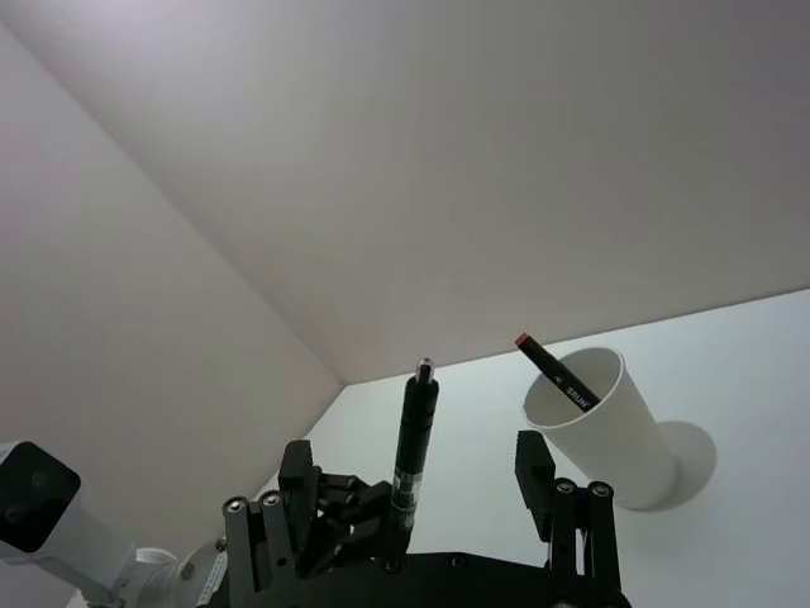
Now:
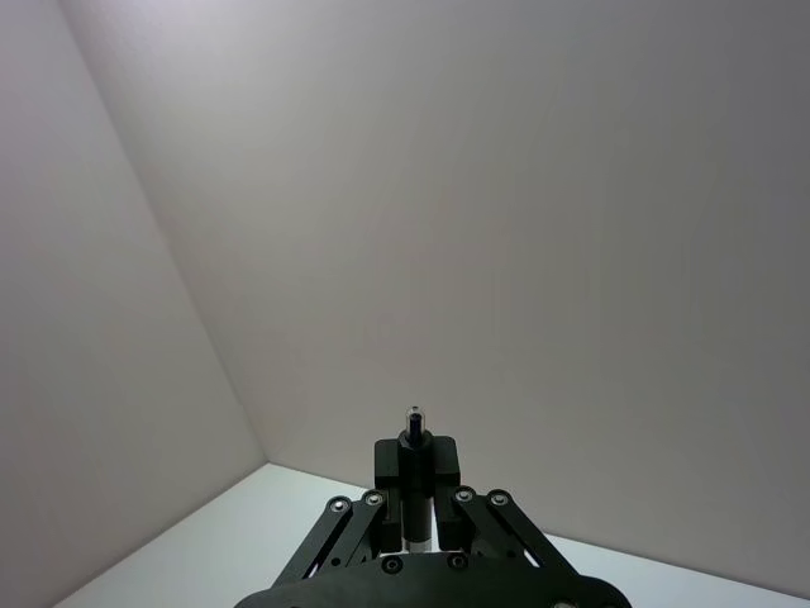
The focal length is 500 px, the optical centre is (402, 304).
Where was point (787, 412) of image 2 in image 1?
[759, 136]
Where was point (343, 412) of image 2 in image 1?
[397, 308]
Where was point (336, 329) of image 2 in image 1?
[368, 236]
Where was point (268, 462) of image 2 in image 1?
[348, 384]
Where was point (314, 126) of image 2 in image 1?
[292, 54]
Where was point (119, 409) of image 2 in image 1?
[207, 376]
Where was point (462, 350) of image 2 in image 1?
[482, 204]
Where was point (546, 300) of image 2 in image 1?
[539, 127]
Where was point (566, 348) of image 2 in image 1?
[568, 163]
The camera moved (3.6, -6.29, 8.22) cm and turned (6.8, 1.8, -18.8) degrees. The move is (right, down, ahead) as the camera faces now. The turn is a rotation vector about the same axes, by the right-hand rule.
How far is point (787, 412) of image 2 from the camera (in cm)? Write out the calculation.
In image 1: (759, 136)
Lens distortion: small
Without the rotation = (759, 136) rotated by (-6.8, -1.8, 18.8) degrees = (754, 317)
Shift in y = 317 - 412 = -95 px
Pixels from centre = 317 - 304 = 13 px
Depth = (focal length · move down - pixels from centre · move ahead) / shift = (500 · (-6.29) - 13 · 8.22) / (-95) = (-3145 - 106.86) / (-95) = -3251.86 / (-95) = 34.2 cm
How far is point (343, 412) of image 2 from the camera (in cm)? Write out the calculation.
In image 1: (397, 308)
Lens distortion: small
Without the rotation = (397, 308) rotated by (-6.8, -1.8, 18.8) degrees = (371, 362)
Shift in y = 362 - 412 = -50 px
Pixels from centre = 362 - 304 = 58 px
Depth = (focal length · move down - pixels from centre · move ahead) / shift = (500 · (-6.29) - 58 · 8.22) / (-50) = (-3145 - 476.76) / (-50) = -3621.76 / (-50) = 72.4 cm
